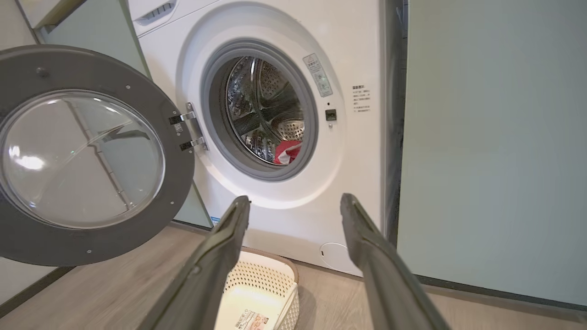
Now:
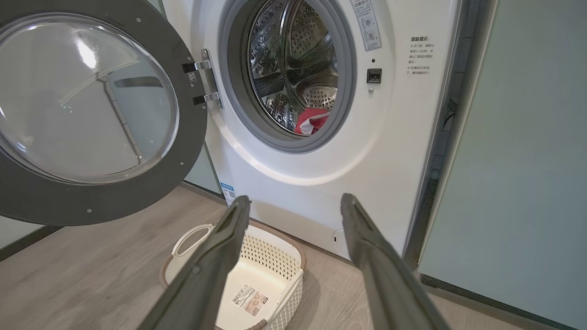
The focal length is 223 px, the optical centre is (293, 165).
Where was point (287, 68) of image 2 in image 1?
[260, 108]
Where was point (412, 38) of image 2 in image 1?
[353, 87]
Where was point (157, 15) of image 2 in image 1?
[144, 81]
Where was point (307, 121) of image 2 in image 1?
[284, 152]
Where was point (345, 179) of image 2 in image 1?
[321, 198]
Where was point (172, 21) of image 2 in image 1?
[158, 84]
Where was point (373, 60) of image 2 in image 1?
[328, 103]
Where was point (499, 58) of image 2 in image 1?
[416, 96]
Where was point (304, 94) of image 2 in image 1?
[278, 128]
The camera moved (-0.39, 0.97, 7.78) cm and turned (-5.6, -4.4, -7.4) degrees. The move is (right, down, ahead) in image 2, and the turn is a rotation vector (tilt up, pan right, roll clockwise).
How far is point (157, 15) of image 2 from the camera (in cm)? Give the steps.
In image 1: (144, 81)
Lens distortion: too large to triangulate
Estimated depth ≈ 42.8 cm
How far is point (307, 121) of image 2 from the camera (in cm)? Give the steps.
In image 1: (284, 152)
Lens distortion: small
Corrected for the turn = (284, 152) rotated by (5.6, 4.4, 7.4) degrees = (304, 130)
Parallax in y = 130 - 121 = 9 px, too small to triangulate
Estimated depth ≈ 60.3 cm
